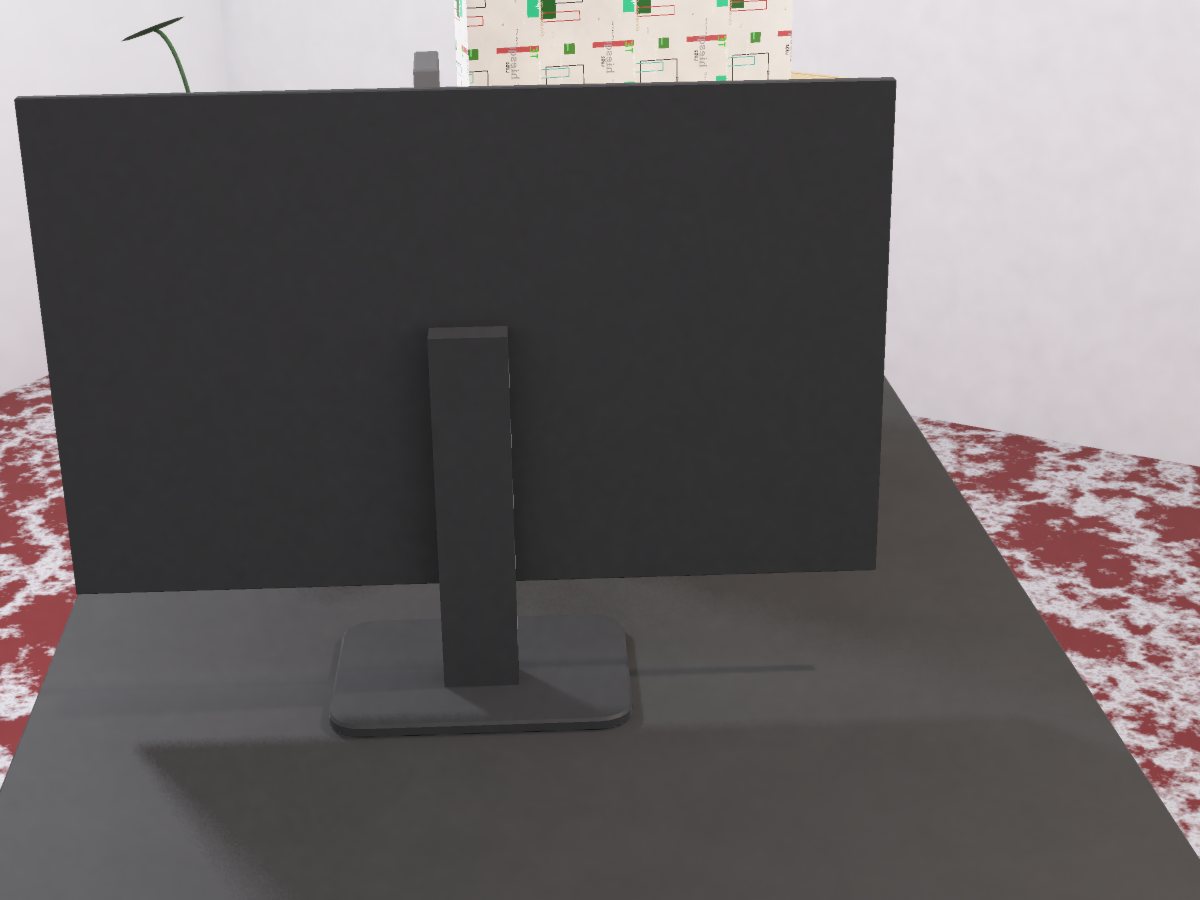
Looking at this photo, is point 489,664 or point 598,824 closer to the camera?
point 598,824

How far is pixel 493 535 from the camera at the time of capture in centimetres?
137.9

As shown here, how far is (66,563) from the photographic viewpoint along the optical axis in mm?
3851

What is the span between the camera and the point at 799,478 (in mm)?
1402

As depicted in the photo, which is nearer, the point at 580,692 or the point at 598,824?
the point at 598,824

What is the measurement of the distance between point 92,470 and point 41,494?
9.632ft

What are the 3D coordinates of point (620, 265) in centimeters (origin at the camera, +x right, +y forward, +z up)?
(1.4, 133.7, 12.8)

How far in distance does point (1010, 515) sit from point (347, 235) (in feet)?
9.48

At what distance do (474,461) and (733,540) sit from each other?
0.20 metres

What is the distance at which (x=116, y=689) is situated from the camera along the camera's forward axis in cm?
144.7

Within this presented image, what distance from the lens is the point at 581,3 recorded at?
1.65m

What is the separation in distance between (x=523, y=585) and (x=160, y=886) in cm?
47.8

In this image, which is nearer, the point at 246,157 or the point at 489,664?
the point at 246,157

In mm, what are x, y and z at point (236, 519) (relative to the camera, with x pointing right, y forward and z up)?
(-263, 1395, -50)

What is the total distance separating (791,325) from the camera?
1359 mm

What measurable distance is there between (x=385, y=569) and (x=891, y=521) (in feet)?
1.69

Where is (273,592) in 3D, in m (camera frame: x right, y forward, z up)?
(-0.271, 1.599, -0.118)

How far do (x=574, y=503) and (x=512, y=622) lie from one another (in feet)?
0.32

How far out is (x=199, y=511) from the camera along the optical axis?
1.39 meters

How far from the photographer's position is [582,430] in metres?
1.38

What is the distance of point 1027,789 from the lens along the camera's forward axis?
1.30m
